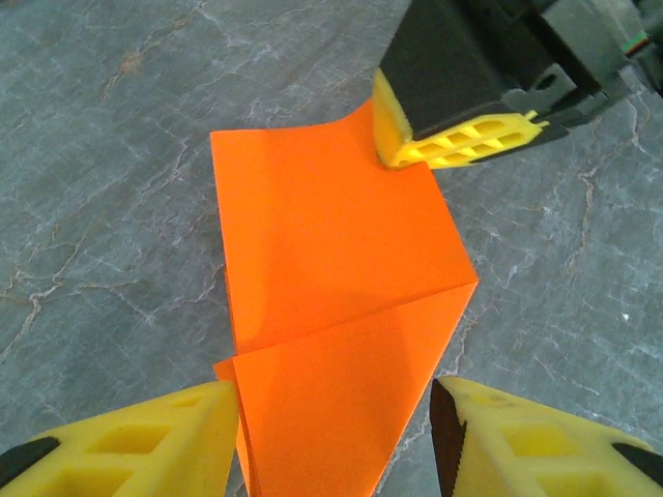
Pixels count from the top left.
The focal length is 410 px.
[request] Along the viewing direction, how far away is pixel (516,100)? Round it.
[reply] Roughly 12 cm.
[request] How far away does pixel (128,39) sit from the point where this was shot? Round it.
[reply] Roughly 26 cm.
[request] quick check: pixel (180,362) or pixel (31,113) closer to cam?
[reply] Pixel (180,362).
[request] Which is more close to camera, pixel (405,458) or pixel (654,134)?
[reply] Pixel (405,458).
